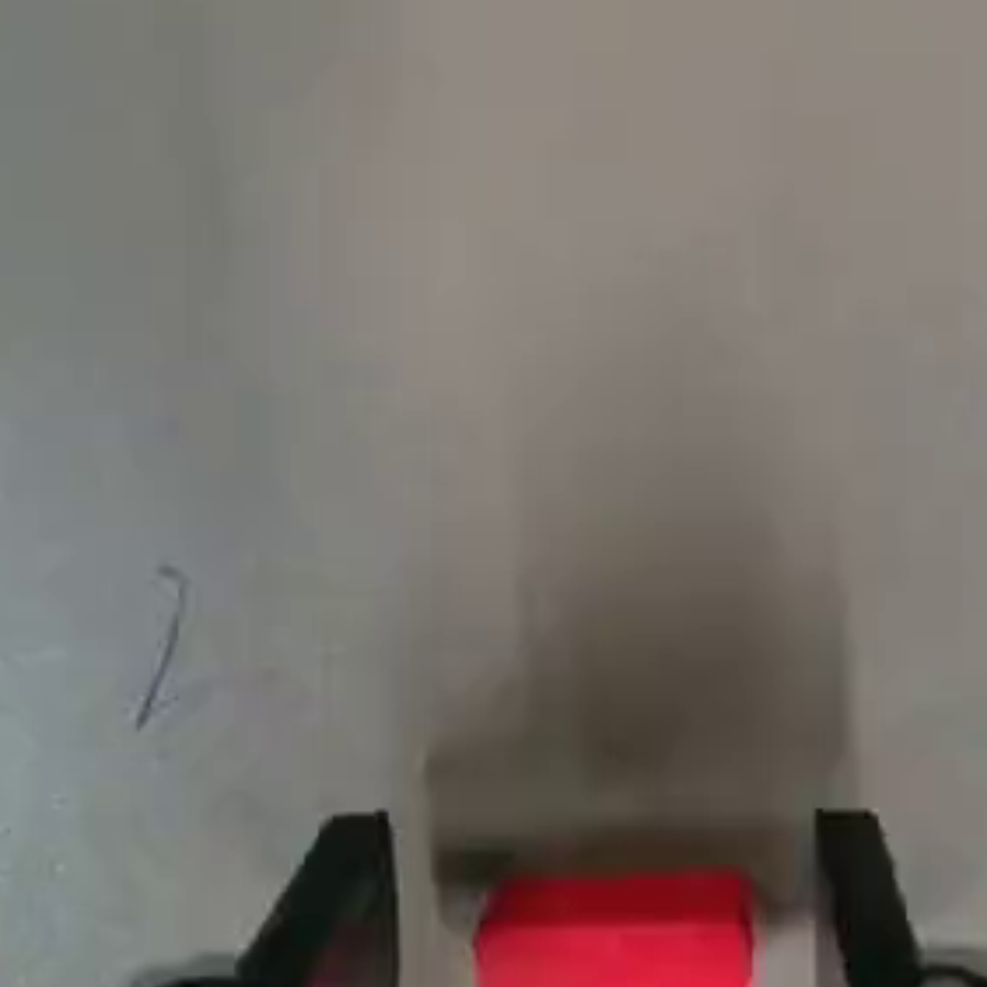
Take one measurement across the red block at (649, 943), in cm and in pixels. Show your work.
Real size ≈ 3.1 cm
Edge pixels: (476, 950), (749, 939)
Size in the image = √((749 − 476)² + (950 − 939)²) = 273 px
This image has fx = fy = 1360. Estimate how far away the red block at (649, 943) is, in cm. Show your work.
Depth = focal length × real size / size in the image = 1360 × 3.1 / 273 = 15.4 cm
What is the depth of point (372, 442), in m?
0.159
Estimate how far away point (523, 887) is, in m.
0.161
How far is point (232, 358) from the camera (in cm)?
15.9
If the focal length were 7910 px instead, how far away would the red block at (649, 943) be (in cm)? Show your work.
Depth = focal length × real size / size in the image = 7910 × 3.1 / 273 = 89.8 cm
